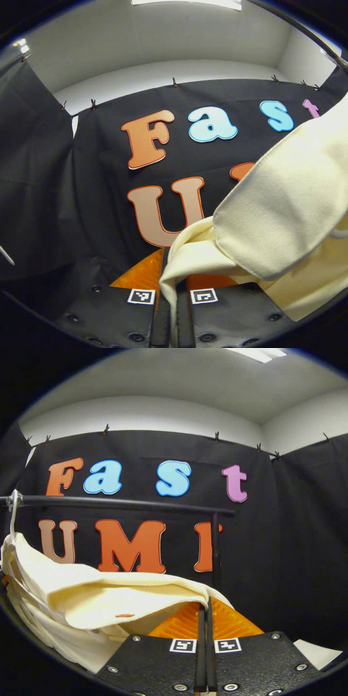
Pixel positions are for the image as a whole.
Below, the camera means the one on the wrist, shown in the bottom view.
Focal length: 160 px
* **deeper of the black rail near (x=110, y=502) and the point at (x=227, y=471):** The point at (x=227, y=471).
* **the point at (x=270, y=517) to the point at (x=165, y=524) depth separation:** 13.3 centimetres.
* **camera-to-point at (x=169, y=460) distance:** 88.0 centimetres.
